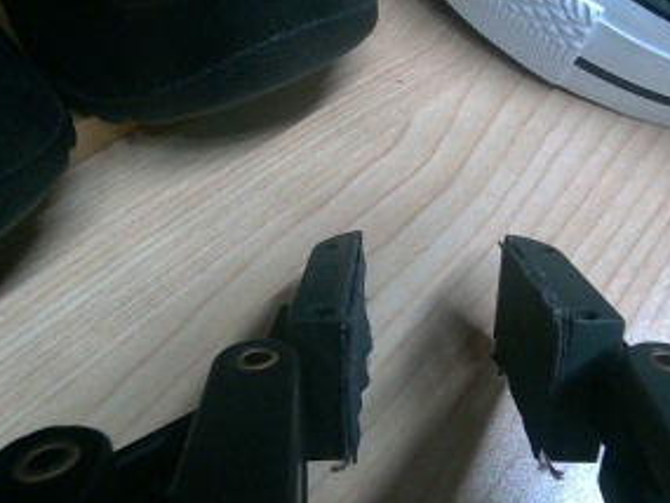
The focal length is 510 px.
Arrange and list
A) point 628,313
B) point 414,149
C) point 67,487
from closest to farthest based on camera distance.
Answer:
point 67,487, point 628,313, point 414,149

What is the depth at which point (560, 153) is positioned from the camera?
138mm

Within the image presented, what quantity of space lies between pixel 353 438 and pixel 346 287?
24mm

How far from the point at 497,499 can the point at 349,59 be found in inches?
4.99

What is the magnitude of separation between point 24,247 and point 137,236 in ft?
0.08

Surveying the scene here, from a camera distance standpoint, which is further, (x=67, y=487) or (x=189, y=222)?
(x=189, y=222)

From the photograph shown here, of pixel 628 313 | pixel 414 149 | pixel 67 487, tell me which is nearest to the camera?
pixel 67 487

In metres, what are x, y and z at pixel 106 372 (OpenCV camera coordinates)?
(-0.046, 0.025, 0.107)

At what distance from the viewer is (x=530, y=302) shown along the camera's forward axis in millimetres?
78

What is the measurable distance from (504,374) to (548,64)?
0.321 ft

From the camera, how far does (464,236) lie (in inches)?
4.89

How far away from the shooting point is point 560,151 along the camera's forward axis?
0.455ft

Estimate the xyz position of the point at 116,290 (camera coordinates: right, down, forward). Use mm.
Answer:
(-48, 9, 117)

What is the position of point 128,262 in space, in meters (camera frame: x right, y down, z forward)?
(-0.046, 0.002, 0.121)

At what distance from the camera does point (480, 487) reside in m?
0.09

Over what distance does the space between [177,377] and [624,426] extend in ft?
0.27

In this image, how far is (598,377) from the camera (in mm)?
68

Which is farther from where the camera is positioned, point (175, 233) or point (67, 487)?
point (175, 233)

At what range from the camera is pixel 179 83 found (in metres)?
0.11

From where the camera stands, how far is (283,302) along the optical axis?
4.53 inches

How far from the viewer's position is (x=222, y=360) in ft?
0.23

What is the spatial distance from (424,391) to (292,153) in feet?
0.23
